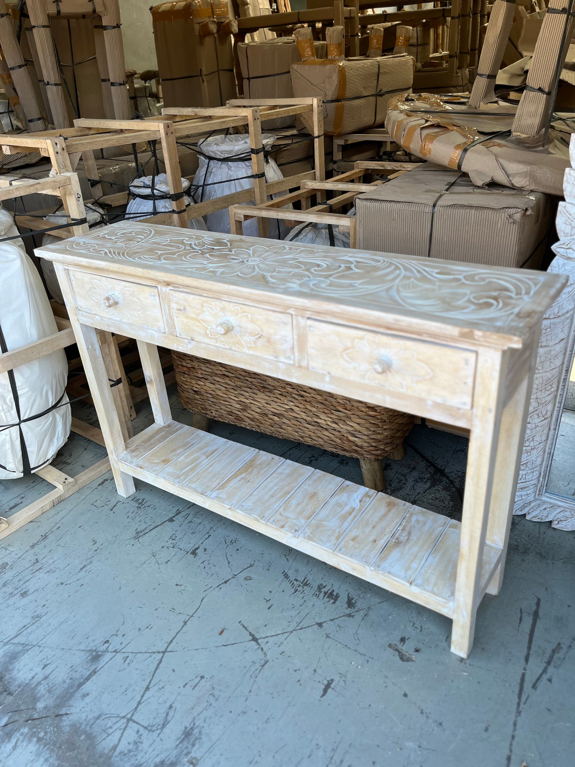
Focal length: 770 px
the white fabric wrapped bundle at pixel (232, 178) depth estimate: 3.46 m
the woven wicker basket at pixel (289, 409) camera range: 2.57 m
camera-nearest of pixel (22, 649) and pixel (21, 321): pixel (22, 649)
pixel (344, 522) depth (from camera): 2.22 m
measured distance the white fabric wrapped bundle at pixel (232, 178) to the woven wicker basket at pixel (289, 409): 1.36 m
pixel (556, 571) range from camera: 2.23 m
